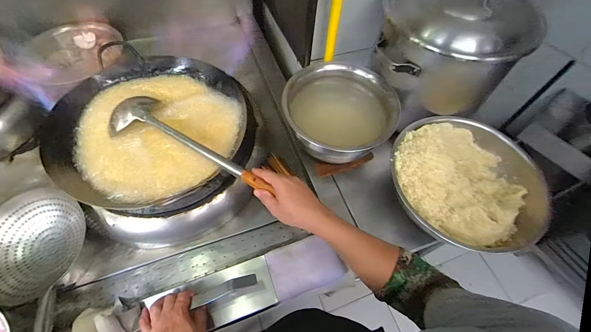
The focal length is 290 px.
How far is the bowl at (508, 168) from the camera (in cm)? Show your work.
Endpoints: (394, 184), (547, 184)
Physical span ≈ 36.9 cm
Apparent span = 547 - 394 = 153 px
Distance = focal length × physical span / apparent span = 290 × 36.9 / 153 = 69.9 cm
